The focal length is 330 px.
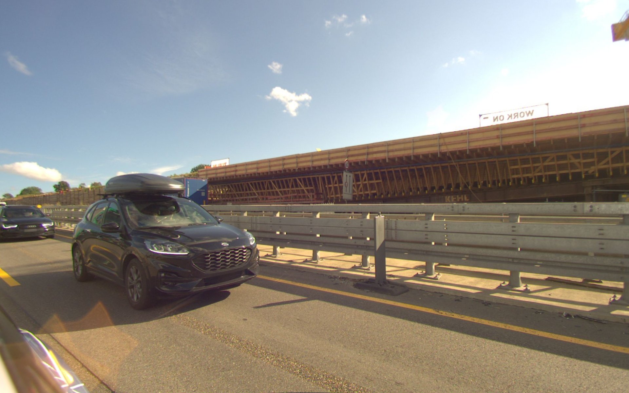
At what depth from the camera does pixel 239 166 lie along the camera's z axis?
3471 cm

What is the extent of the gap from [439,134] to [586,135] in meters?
7.46

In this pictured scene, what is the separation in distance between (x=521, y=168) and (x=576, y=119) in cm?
600

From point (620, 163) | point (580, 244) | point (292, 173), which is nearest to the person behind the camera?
point (580, 244)

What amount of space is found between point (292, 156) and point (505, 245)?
84.6 ft

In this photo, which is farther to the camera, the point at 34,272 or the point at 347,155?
the point at 347,155

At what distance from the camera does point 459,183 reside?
25338 mm

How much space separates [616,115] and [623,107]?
17.9 inches

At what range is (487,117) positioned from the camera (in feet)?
64.8

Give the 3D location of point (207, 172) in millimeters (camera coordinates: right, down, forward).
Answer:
(-12064, -2648, 38672)

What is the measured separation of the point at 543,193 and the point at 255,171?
23.9 m

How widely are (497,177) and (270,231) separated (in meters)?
21.2

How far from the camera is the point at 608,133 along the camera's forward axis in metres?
16.5

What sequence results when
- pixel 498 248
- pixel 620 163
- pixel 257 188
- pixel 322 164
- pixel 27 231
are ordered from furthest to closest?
pixel 257 188 → pixel 322 164 → pixel 620 163 → pixel 27 231 → pixel 498 248

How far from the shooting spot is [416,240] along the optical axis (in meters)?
5.88

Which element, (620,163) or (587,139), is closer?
(587,139)

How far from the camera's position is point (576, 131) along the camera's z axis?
17.1 metres

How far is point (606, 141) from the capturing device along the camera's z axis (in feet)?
59.3

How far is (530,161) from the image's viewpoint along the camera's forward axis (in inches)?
874

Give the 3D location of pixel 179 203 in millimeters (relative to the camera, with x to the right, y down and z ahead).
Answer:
(-2645, 167, 6643)

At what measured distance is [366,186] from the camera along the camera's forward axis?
30543 mm

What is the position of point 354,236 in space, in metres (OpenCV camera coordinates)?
(0.93, 0.81, 6.66)

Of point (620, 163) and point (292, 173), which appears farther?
point (292, 173)
